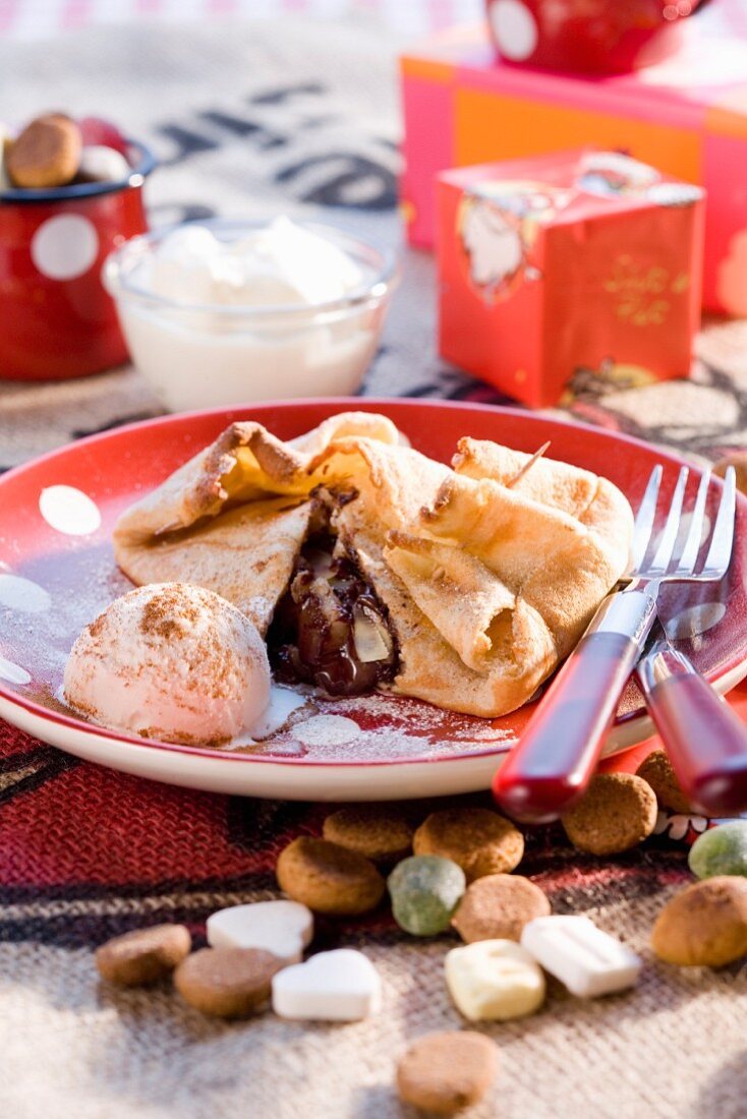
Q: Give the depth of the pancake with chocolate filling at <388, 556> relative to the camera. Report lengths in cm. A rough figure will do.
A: 69 cm
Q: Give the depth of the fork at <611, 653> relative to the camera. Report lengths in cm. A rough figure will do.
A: 62 cm
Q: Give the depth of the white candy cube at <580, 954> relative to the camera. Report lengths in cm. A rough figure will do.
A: 58 cm
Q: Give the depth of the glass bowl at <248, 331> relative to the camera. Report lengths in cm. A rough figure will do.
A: 89 cm
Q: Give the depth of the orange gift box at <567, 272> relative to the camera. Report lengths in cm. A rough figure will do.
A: 91 cm
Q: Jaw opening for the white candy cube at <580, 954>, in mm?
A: 18 mm
